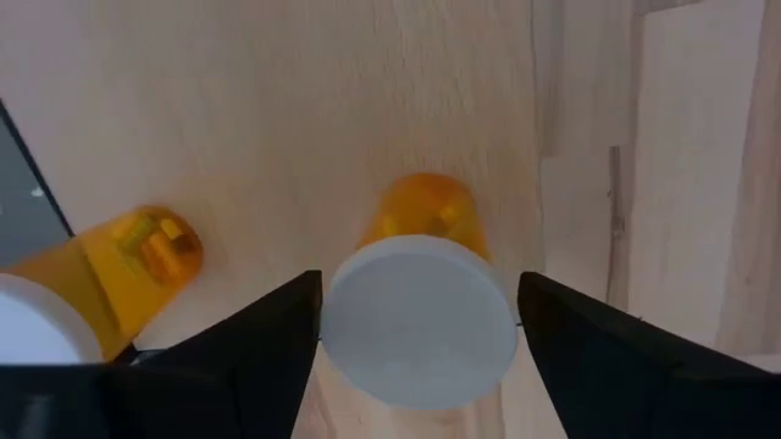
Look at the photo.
The width across the white cap located at (419,331) works out to 1.6 inches.
The camera sees the bottle located at (90,288) at a depth of 4.7 inches.
The actual distance between the bottle located at (90,288) and the white cap located at (419,331) is close to 4.1 inches.
